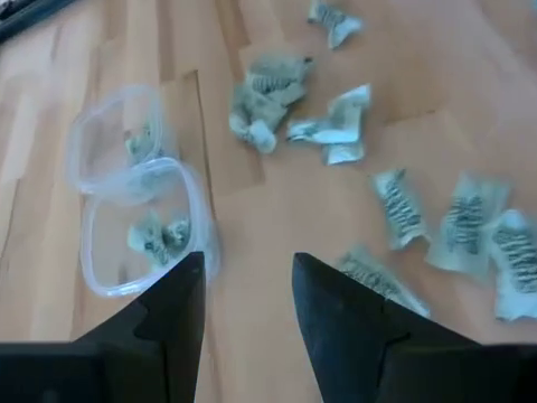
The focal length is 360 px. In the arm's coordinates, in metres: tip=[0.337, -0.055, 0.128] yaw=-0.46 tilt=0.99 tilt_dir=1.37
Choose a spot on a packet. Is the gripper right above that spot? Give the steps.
Packet: at (458, 253)
Going straight down, the gripper lands at: (317, 351)
Error right in the image ≈ 0.083 m
Error up in the image ≈ 0.040 m
Image right, in the arm's axes = (cos(yaw), sin(yaw)) = (cos(-0.46), sin(-0.46)) = (0.896, -0.444)
Image up, in the arm's axes = (-sin(yaw), cos(yaw)) = (0.444, 0.896)
Move = error right · image right + error up · image up = 0.083 · (0.896, -0.444) + 0.040 · (0.444, 0.896) = (0.092, -0.001) m
Goal = tip + move = (0.337, -0.055) + (0.092, -0.001) = (0.429, -0.056) m
Distance to move = √(0.092² + (-0.001)²) = 0.092 m
Lined up (within 0.02 m)? 0.092 ≥ 0.02, so no
